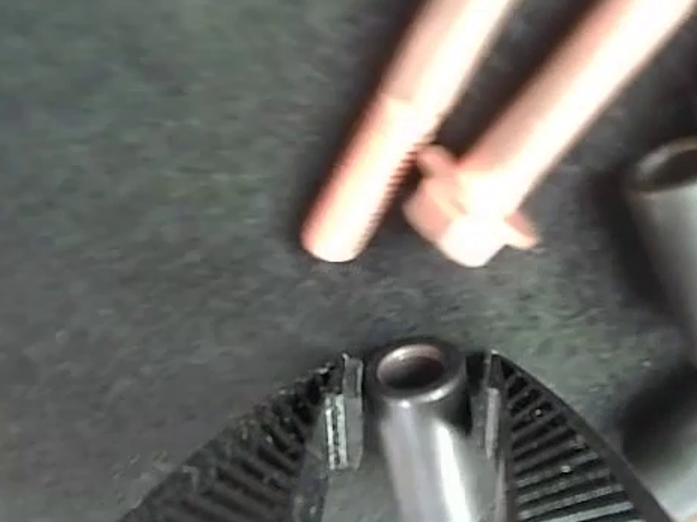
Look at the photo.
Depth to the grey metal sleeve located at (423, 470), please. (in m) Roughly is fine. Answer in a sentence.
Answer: From where the picture was taken, the grey metal sleeve located at (423, 470) is about 0.12 m away.
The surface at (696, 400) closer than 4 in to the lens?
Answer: Nope.
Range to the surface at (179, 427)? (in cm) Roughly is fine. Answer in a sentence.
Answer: The distance from the camera to the surface at (179, 427) is 14 cm.
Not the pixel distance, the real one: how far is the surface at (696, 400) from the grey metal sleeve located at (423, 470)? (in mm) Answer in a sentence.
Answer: As the crow flies, the surface at (696, 400) to the grey metal sleeve located at (423, 470) is 53 mm.
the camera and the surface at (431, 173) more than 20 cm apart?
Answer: Nope.
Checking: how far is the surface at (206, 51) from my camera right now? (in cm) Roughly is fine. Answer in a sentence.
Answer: In this image, the depth of the surface at (206, 51) is roughly 11 cm.
